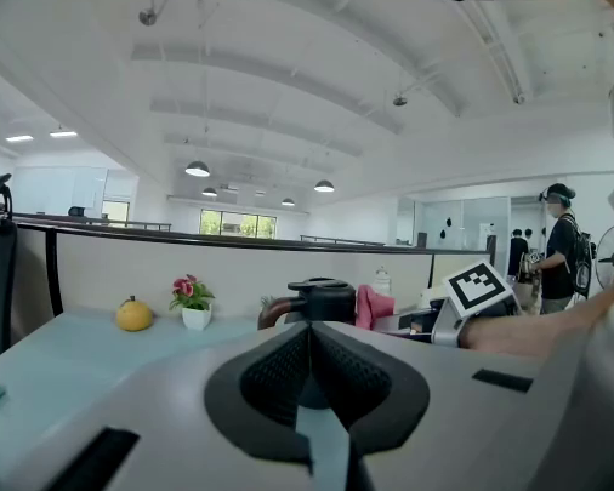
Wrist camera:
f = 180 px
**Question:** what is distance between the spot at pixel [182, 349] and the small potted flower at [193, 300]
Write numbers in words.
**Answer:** thirteen centimetres

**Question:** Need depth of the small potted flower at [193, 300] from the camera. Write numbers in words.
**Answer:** forty-four centimetres

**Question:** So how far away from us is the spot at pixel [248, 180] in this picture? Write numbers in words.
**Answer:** five hundred seventy-four centimetres

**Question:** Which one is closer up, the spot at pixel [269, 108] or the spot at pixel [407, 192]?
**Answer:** the spot at pixel [269, 108]

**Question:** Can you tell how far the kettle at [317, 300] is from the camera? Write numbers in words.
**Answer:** twenty-seven centimetres

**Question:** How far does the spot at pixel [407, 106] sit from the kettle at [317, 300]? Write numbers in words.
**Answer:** four hundred eight centimetres

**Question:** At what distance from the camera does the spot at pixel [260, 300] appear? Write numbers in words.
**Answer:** fifty-nine centimetres

